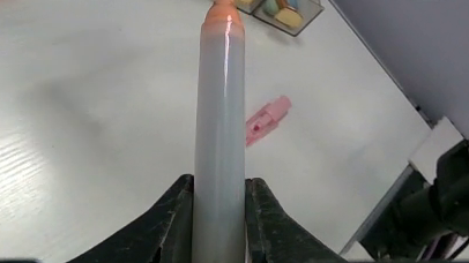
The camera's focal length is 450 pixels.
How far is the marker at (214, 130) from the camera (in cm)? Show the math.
Real size ≈ 1.3 cm
Endpoints: (196, 130), (244, 130)
Size in the image = 244 − 196 = 48 px
Depth = focal length × real size / size in the image = 450 × 1.3 / 48 = 12.2 cm
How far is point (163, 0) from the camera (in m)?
0.554
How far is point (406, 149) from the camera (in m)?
0.696
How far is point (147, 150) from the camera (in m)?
0.441
